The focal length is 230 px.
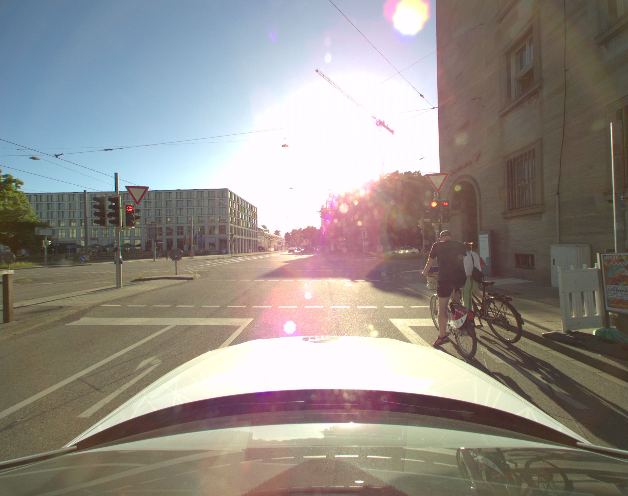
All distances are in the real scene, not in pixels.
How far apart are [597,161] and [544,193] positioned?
1588 millimetres

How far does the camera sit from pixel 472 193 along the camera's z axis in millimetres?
13677

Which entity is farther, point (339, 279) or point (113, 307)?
point (339, 279)

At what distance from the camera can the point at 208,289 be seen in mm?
8866

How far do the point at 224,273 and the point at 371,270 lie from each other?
31.1 ft

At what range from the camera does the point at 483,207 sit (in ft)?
35.2

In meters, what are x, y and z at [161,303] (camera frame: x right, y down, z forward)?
(-4.50, 1.62, 6.77)

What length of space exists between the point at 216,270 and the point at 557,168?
58.7 ft

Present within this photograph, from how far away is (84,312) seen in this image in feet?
19.1

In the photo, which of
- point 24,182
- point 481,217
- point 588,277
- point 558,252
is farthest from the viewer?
point 24,182

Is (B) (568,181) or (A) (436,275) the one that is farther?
(B) (568,181)

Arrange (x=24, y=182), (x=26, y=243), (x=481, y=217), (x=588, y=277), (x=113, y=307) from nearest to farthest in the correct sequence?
(x=588, y=277), (x=113, y=307), (x=481, y=217), (x=26, y=243), (x=24, y=182)

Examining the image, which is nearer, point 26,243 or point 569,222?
point 569,222

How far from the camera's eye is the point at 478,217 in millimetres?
10966

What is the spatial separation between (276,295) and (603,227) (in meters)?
9.31

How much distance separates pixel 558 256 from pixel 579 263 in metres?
4.57

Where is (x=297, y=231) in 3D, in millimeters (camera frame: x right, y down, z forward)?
(-6945, -4886, 79332)

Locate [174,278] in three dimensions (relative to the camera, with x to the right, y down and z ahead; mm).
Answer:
(-7070, 1549, 11575)

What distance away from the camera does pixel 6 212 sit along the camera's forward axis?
1406 inches

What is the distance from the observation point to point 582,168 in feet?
21.8

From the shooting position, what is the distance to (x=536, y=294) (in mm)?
6483

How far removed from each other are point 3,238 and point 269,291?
174 ft

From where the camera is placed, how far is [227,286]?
9508 mm
